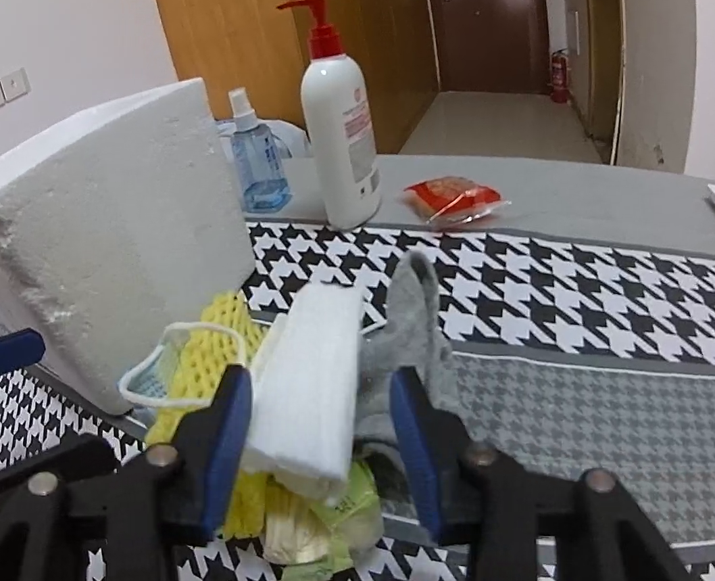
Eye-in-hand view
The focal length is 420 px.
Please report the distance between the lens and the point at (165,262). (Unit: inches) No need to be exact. about 9in
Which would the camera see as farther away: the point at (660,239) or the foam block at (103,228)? the point at (660,239)
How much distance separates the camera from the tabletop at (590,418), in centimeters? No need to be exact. about 19cm
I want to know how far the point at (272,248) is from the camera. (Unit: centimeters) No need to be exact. about 36cm
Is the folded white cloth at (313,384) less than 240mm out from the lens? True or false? true
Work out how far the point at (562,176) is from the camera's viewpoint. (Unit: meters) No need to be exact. about 0.38m
